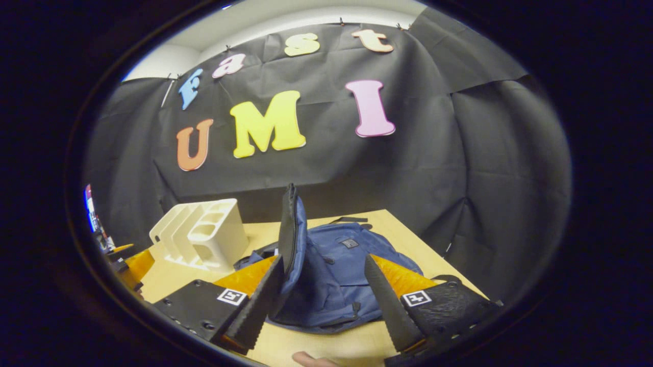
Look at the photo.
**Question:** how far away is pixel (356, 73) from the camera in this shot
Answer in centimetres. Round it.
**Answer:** approximately 54 cm

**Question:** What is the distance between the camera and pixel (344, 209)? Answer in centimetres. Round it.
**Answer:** approximately 74 cm

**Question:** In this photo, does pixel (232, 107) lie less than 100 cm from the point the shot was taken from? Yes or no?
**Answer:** yes

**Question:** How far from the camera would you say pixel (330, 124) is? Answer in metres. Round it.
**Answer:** approximately 0.61 m

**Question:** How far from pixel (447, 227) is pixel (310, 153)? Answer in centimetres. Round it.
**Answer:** approximately 76 cm

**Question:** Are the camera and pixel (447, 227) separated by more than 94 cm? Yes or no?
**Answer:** no

